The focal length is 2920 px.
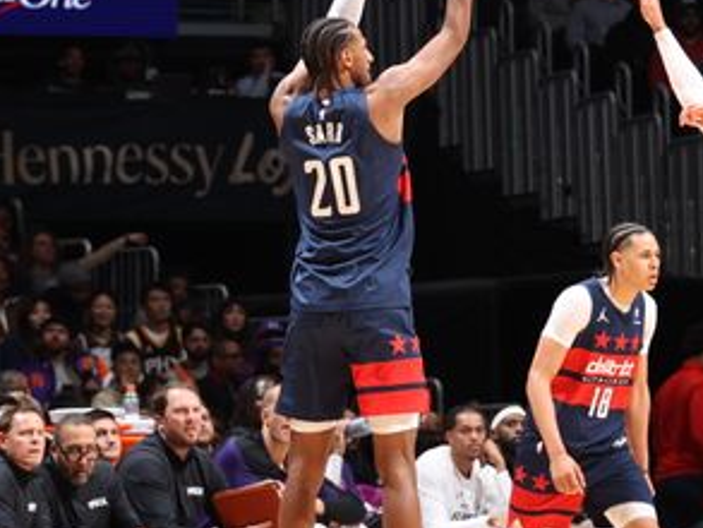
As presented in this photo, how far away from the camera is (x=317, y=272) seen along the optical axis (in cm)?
1056

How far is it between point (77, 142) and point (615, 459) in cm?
949

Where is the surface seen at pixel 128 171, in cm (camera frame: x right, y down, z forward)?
(-163, -67, 2129)

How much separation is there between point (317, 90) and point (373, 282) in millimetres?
721

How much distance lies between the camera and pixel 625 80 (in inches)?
811

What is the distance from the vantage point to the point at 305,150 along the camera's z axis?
1052 centimetres

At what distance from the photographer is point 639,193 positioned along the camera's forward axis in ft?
63.2

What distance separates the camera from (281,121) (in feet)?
34.8

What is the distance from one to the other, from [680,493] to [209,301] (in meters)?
4.07

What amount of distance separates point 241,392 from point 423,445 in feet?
5.53

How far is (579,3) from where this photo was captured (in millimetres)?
23386

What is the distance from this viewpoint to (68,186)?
21.2 meters

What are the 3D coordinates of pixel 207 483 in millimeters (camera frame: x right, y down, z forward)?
(-708, 1079, 14432)

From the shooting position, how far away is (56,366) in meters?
17.3

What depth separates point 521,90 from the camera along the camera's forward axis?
20.6 m

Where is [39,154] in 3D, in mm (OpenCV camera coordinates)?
(-2257, -790, 21133)

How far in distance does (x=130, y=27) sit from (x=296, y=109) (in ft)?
40.1
